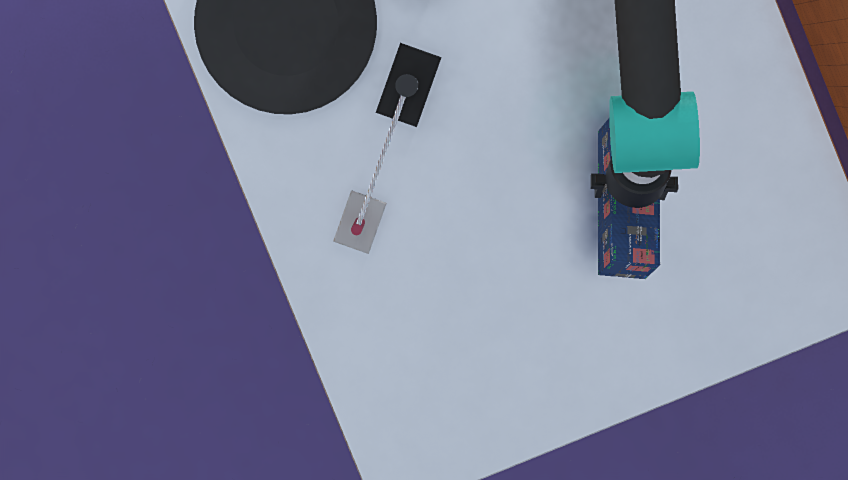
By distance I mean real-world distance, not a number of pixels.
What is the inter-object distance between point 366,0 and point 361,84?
0.404 ft

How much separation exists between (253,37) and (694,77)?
646 millimetres

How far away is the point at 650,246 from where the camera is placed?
3716mm

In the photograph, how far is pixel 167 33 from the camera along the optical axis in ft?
15.077

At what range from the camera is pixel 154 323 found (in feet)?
15.174

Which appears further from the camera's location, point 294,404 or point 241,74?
point 294,404

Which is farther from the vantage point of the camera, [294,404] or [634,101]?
[294,404]

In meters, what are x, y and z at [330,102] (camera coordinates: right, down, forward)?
(-0.136, -0.200, 3.906)

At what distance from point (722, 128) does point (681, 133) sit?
46.6 cm

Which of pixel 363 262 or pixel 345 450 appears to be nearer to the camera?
pixel 363 262

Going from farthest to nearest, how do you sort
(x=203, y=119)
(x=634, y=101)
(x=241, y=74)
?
1. (x=203, y=119)
2. (x=241, y=74)
3. (x=634, y=101)

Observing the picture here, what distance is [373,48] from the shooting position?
3.902 meters

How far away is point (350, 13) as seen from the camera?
3908 mm

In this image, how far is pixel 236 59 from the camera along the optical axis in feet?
12.839

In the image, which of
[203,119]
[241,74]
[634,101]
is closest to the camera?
[634,101]

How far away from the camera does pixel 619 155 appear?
3482 mm

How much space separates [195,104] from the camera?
460.3cm

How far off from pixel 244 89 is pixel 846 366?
51.15 inches

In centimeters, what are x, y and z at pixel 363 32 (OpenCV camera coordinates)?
(-8.8, -30.2, 390.4)

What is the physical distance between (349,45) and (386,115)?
4.53 inches

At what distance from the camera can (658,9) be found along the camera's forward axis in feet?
11.241

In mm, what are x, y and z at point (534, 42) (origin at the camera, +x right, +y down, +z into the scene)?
(161, -288, 3920)

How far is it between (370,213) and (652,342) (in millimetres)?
456
